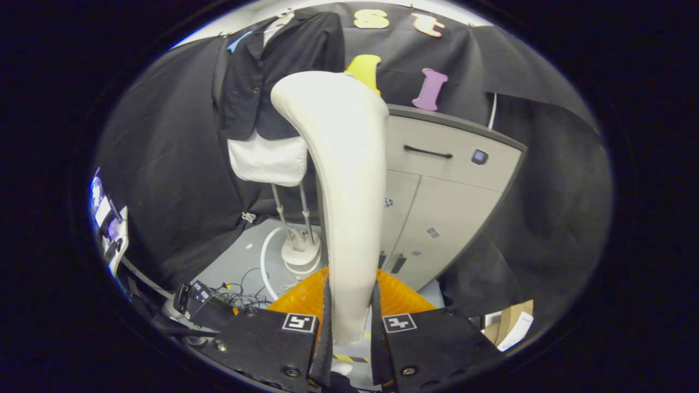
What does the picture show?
A gripper holds a long, curved white object in front of a light grey cabinet, with black cloth hanging behind.

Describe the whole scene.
A fisheye view shows a gripper with black and orange parts holding a tall, curved white object. Behind it are a light grey cabinet with dark handles and a dark garment hanging above a white stand. Black cloth covers the background, with colorful letter shapes near the top and cables on the floor at the left.

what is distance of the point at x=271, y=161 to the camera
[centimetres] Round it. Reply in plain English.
About 52 centimeters.

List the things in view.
There is a gripper with square markers, a curved white object, a grey cabinet, a dark garment, a white stand, colorful letters, black cloth, cables and a cardboard box.

